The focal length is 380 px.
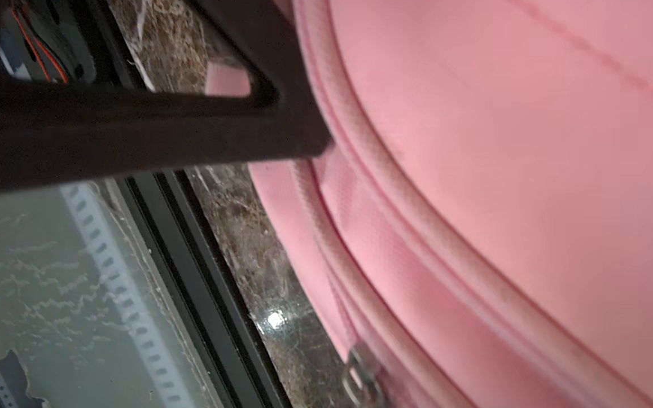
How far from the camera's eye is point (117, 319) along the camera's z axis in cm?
31.5

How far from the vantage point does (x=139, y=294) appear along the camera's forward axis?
289 mm

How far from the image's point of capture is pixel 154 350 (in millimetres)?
299

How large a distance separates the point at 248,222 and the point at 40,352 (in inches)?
13.24

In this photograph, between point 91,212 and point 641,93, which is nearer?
point 641,93

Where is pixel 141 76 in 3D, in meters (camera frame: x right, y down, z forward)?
(-0.107, -0.070, 0.238)

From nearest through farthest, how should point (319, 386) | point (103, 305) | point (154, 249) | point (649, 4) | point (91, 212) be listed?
point (649, 4), point (319, 386), point (154, 249), point (91, 212), point (103, 305)

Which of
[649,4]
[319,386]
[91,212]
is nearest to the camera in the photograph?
[649,4]

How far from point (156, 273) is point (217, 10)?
244mm

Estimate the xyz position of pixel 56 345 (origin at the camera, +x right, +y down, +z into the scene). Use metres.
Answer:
(-0.256, 0.127, 0.389)

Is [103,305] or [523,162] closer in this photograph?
[523,162]

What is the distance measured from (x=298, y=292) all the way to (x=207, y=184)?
0.079 m

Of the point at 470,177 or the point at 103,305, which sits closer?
the point at 470,177

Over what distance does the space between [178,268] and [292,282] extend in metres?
0.091

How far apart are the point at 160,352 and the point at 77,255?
0.101 m

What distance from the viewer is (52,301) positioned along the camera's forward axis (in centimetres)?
36.7

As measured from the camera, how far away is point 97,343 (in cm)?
34.3

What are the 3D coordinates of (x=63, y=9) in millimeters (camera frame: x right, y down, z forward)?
(-152, -105, 240)

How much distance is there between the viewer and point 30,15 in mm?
258

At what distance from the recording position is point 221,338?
0.256 meters

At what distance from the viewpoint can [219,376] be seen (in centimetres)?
27.0

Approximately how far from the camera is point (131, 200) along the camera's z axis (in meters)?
0.266

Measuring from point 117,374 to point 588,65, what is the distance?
1.287ft
